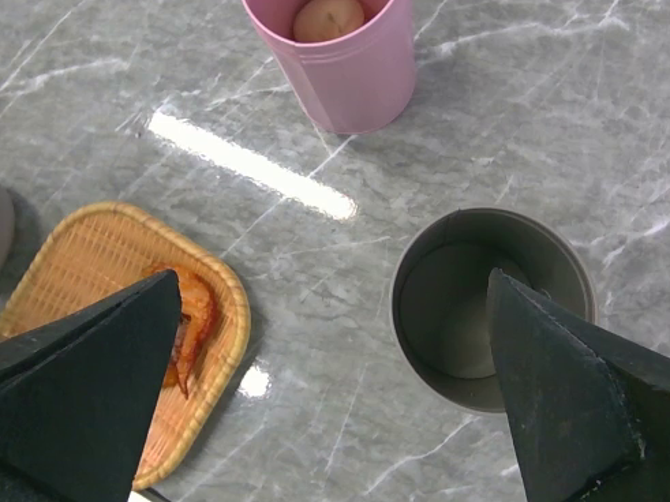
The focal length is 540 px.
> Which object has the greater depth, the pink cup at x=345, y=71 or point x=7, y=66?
point x=7, y=66
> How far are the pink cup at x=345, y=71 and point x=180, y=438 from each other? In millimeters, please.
roughly 298 millimeters
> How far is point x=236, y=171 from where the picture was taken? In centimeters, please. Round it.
About 47 centimeters from the camera.
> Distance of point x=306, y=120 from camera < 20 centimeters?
nope
